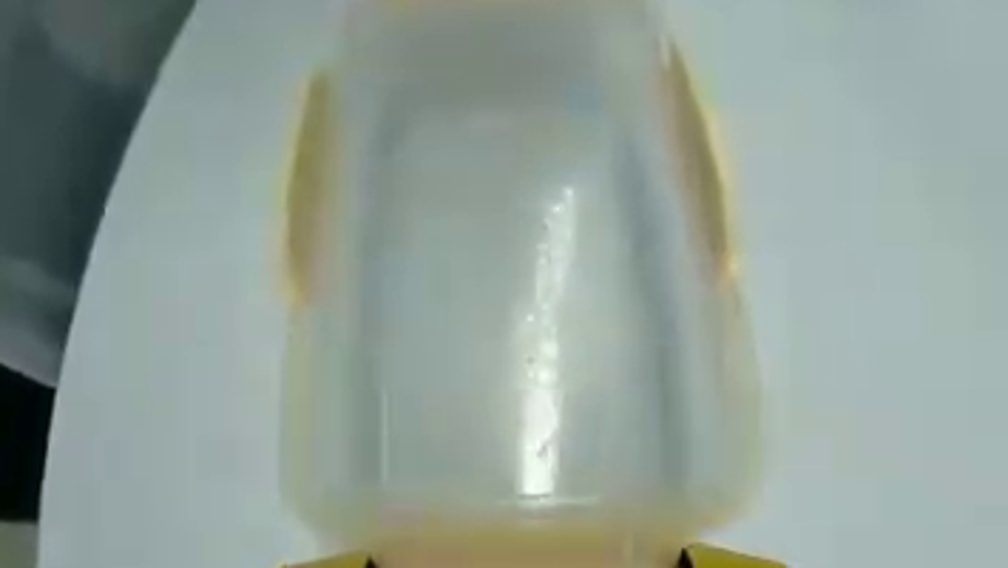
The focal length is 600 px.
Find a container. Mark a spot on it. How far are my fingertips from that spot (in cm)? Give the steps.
Where the fingertips would meet: pixel (572, 516), depth ≈ 12.8 cm
Container: pixel (523, 407), depth ≈ 17.1 cm
Ahead = object depth - fingertip depth = 17.1 - 12.8 = 4.3 cm
Right of the fingertips ≈ -1.1 cm
Down from the fingertips ≈ -1.6 cm
Distance = √(ahead² + right² + down²) = √(4.3² + (-1.1)² + (-1.6)²) = 4.7 cm
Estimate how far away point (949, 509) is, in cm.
17.8
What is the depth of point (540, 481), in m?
0.160
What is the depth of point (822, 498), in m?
0.184
